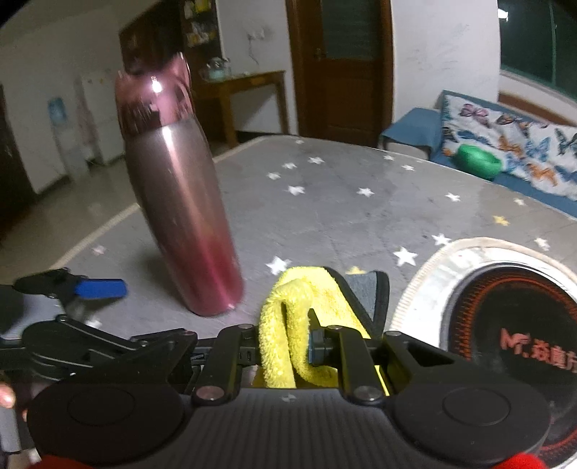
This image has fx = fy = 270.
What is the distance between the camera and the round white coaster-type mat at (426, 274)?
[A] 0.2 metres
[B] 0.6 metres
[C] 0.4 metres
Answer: [A] 0.2 metres
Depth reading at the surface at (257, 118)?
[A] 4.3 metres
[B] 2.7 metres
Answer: [B] 2.7 metres
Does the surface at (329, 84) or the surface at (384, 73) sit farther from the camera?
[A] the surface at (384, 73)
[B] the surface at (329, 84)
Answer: [B] the surface at (329, 84)
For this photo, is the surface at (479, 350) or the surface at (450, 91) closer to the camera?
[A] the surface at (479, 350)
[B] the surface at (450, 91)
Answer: [A] the surface at (479, 350)
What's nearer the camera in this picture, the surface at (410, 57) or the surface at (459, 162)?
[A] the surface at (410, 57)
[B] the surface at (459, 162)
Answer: [B] the surface at (459, 162)
